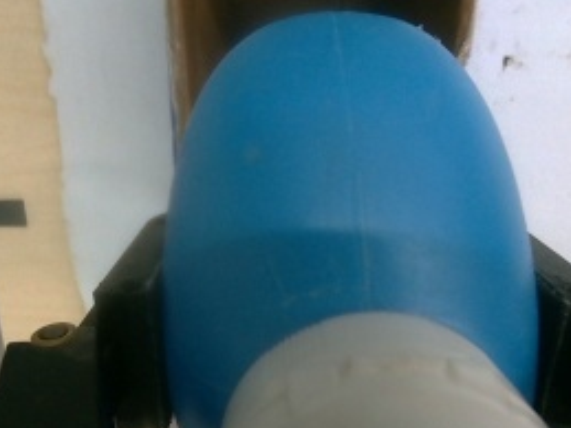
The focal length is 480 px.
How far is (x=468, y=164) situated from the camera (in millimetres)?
78

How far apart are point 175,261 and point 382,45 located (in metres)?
0.05

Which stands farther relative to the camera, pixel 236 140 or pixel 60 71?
pixel 60 71

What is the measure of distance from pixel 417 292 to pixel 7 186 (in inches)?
14.80

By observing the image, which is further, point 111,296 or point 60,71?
point 60,71

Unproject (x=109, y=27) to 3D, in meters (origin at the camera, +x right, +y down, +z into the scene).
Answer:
(-0.118, -0.125, 0.322)

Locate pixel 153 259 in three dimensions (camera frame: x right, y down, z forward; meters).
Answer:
(-0.024, 0.008, 0.086)

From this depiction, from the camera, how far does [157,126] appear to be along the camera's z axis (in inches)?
13.31

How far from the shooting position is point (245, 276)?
0.231 ft

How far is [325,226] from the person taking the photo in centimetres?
7.0

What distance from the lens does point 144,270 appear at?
0.08m

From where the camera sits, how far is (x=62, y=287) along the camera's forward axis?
38.4 cm

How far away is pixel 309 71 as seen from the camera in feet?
0.27

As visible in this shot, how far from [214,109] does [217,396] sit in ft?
0.16

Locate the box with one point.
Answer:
(201, 29)

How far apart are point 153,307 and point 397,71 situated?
57mm

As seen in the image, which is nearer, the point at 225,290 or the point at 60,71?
the point at 225,290

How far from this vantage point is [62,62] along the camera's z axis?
12.97 inches
